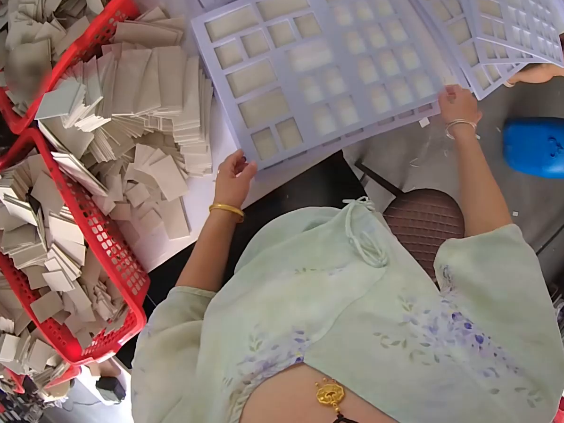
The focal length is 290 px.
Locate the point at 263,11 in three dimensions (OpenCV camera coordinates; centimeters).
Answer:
(-4.7, -39.5, 47.6)

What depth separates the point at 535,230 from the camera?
1388mm

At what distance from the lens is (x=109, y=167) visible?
0.521 metres

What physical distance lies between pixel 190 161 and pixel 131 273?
0.265 metres

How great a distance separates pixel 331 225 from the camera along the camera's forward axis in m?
0.392

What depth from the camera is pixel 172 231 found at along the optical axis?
24.31 inches

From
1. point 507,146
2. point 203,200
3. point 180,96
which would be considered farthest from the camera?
point 507,146

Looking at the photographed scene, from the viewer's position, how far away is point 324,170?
2.308ft

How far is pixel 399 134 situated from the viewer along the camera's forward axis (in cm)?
131.9

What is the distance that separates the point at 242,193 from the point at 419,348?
34.3 centimetres

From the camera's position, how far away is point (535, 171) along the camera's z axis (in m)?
1.026

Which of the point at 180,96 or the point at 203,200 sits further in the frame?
the point at 203,200

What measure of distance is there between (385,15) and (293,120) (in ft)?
1.009

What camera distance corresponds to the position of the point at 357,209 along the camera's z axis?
397mm

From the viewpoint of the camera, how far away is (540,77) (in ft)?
3.074

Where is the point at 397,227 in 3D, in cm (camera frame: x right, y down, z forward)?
(32.8, 4.6, 78.6)

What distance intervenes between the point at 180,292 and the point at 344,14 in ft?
1.948

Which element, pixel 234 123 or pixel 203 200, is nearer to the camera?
pixel 234 123

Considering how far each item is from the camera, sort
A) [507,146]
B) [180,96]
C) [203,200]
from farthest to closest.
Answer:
[507,146], [203,200], [180,96]

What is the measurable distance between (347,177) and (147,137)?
47.8cm

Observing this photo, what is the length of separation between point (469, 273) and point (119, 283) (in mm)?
557

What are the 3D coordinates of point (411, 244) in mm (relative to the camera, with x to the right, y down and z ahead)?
(279, 73, 581)
